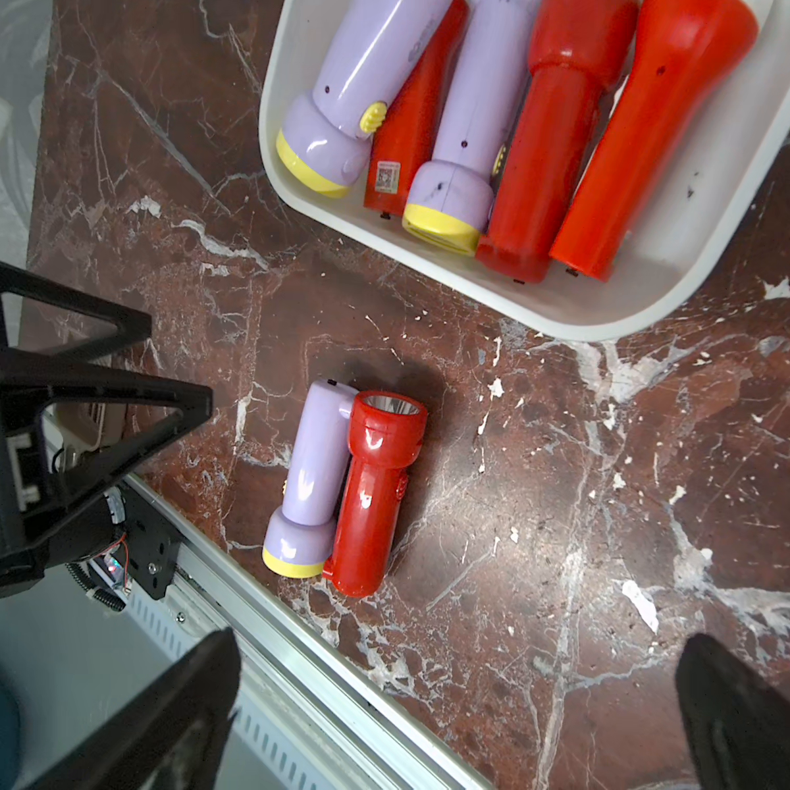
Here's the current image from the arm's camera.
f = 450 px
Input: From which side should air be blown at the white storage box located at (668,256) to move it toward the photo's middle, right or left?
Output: Right
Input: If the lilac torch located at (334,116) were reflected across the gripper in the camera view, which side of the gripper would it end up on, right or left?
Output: Right
